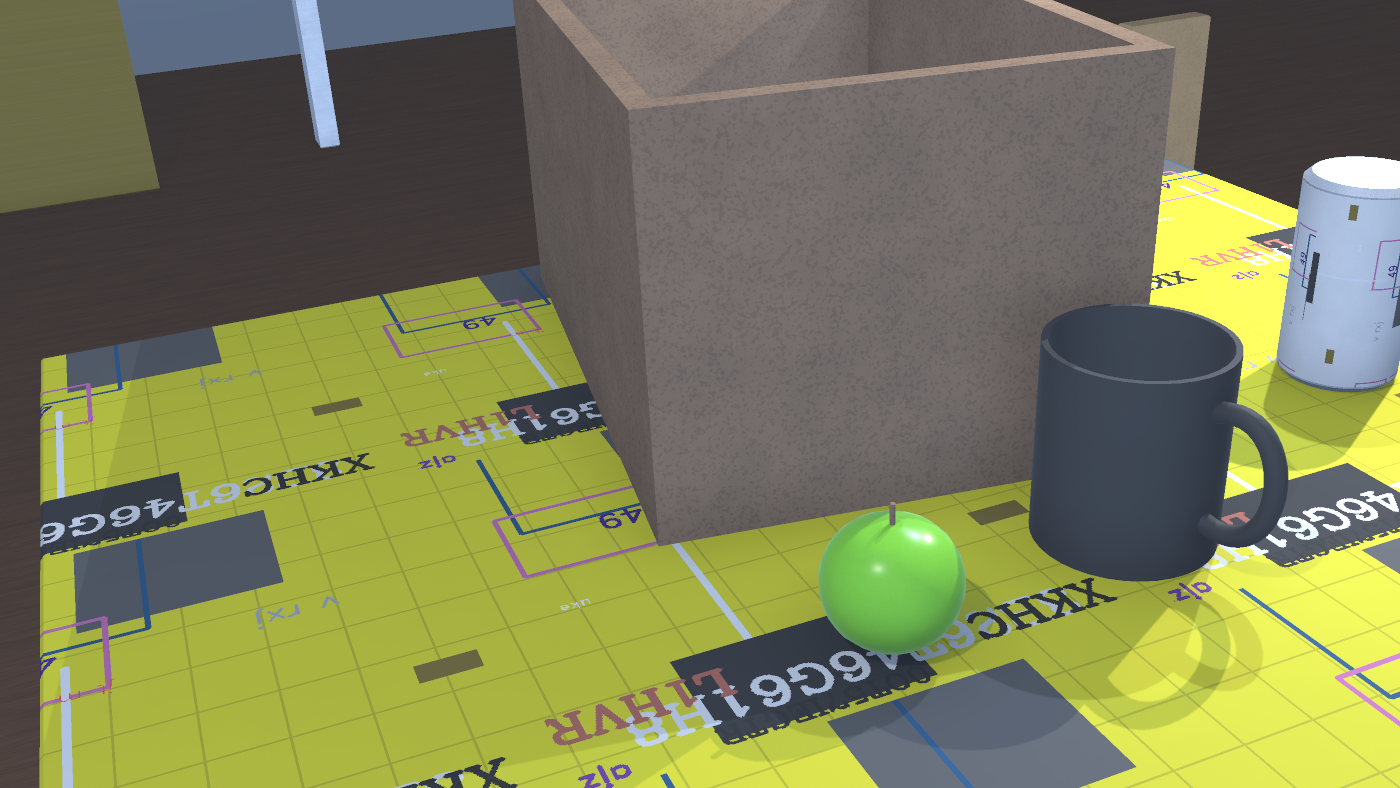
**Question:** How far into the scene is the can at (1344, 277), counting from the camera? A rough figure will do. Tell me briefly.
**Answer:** That's 78cm.

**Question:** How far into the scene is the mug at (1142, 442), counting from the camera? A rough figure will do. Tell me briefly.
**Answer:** That's 62cm.

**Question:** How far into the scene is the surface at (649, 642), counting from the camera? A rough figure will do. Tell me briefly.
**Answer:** That's 63cm.

